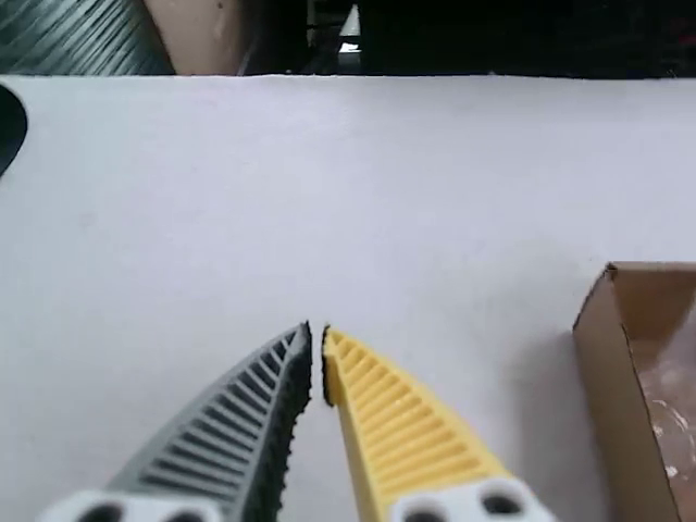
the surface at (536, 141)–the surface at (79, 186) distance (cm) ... 31.6
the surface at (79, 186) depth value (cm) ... 33.3
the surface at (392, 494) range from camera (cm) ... 8.1
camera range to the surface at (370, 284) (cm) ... 26.9
